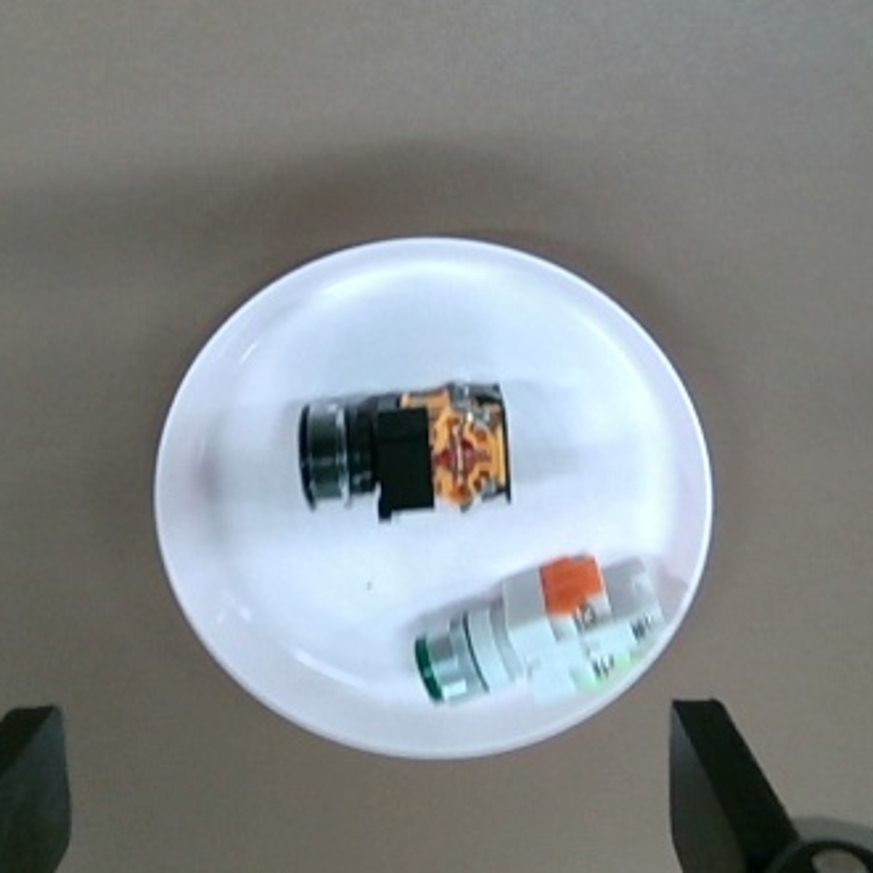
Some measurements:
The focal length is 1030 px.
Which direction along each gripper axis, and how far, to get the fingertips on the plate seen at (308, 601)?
0.032 m to the left, 0.054 m down and 0.197 m forward
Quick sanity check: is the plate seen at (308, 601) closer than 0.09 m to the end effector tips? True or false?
False
